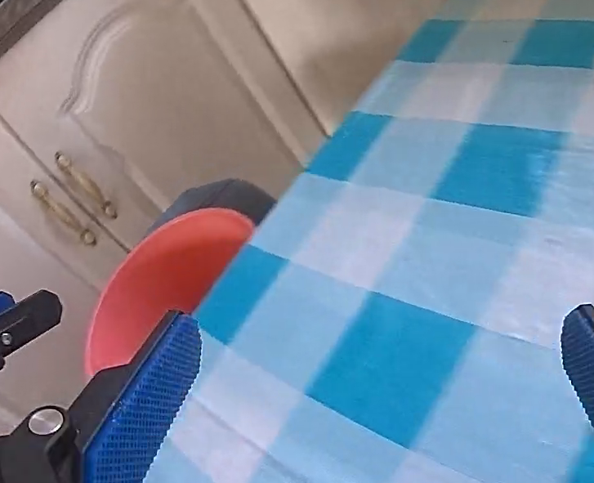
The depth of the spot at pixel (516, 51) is 11.2 inches.
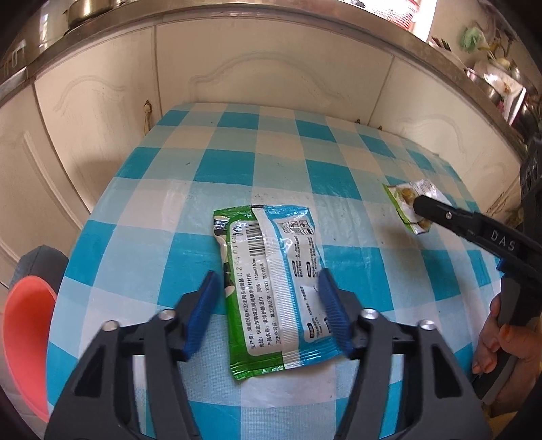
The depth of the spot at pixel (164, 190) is 6.7 inches.
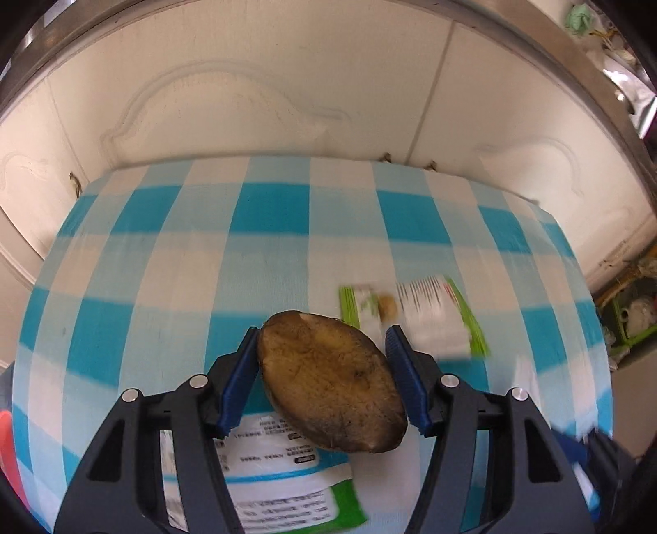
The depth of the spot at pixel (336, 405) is 3.5 inches.
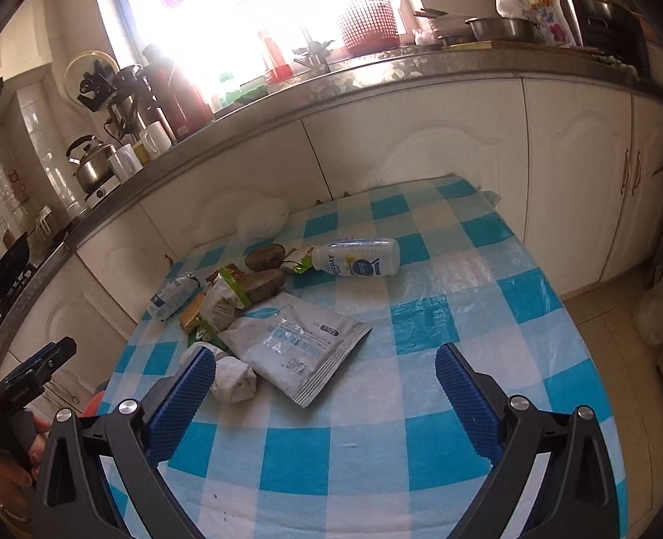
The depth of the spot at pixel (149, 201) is 19.0 inches.
